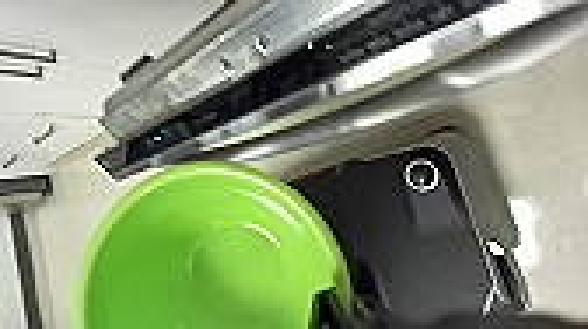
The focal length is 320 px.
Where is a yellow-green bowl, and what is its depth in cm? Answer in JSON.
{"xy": [211, 250], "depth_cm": 21.3}
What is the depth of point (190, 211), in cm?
20.5
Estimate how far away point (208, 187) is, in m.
0.195
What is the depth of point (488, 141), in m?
0.724
